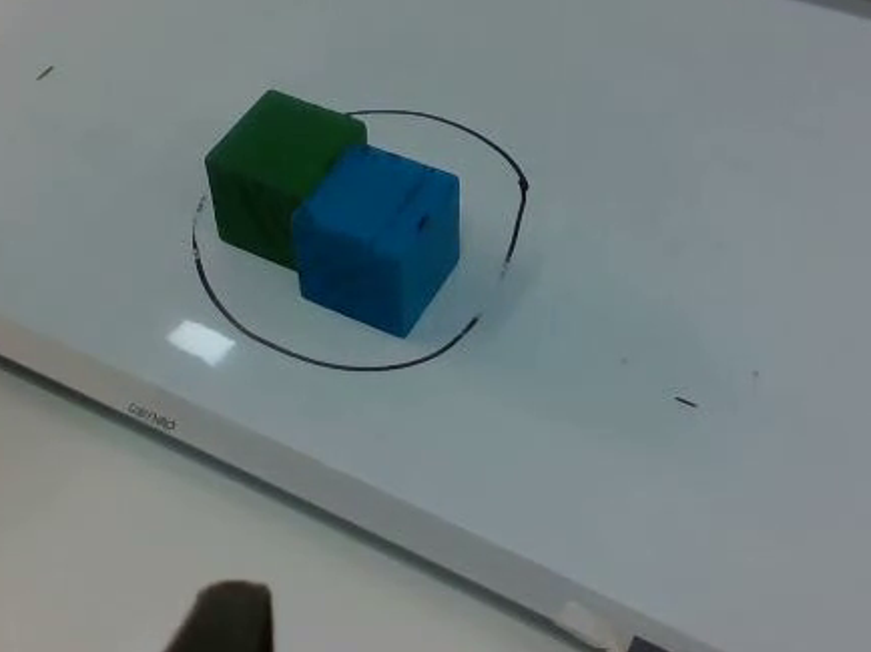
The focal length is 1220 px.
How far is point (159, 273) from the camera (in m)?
0.530
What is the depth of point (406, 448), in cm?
46.1
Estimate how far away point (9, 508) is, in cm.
46.0
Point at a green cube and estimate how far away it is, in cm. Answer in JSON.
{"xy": [269, 163], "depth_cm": 49.4}
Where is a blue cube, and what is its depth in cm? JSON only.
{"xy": [376, 233], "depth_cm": 46.4}
